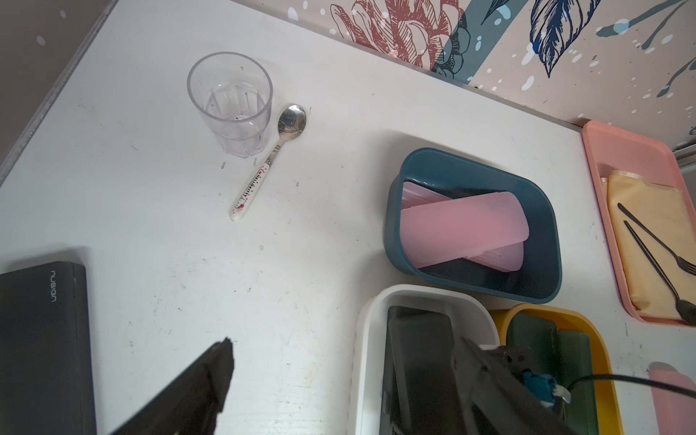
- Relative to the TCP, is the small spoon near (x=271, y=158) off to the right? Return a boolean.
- False
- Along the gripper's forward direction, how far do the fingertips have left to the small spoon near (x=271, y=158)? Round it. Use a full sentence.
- The fingertips would draw even with the small spoon near (x=271, y=158) after a forward move of 27 cm.
